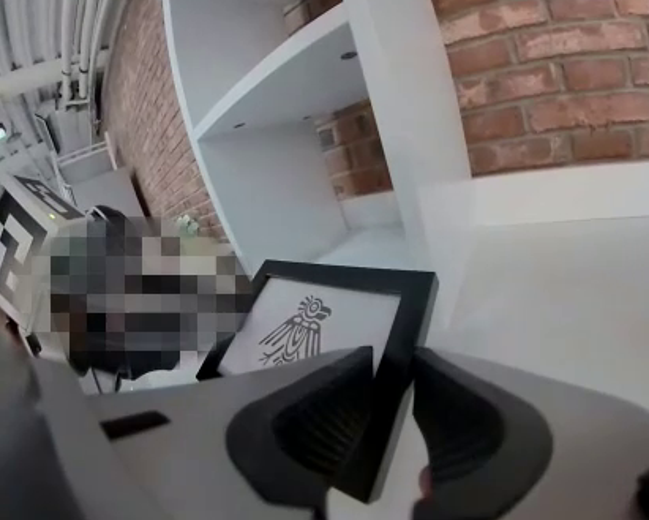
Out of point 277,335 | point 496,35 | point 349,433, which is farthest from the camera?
point 496,35

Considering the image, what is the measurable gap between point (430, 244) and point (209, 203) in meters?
1.138

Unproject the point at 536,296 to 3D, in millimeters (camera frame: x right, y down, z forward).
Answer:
(192, 41, 166)

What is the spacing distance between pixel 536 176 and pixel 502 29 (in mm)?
257

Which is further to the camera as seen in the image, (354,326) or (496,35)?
(496,35)

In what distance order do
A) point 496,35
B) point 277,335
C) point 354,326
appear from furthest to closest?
point 496,35 → point 277,335 → point 354,326

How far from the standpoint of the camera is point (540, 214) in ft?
0.824

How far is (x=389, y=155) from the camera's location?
136mm

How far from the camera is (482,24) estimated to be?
0.216m

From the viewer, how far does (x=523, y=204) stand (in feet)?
0.865

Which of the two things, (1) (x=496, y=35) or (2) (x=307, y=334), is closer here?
(2) (x=307, y=334)

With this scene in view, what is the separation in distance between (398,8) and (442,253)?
0.209 meters

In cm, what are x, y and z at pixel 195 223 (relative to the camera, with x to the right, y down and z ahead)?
(-58.3, -14.8, 105.6)

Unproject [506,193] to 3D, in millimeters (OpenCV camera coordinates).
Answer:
(263, -95, 274)

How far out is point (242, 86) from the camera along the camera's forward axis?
0.626 ft

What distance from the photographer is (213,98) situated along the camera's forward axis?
0.969ft

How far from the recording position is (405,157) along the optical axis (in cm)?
13.1

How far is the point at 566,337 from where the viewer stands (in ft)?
0.395

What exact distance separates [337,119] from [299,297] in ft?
1.538

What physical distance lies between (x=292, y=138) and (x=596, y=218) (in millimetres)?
514

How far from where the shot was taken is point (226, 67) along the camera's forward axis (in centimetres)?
29.8

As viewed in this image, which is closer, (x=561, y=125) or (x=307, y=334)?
(x=307, y=334)

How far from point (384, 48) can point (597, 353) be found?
257 mm
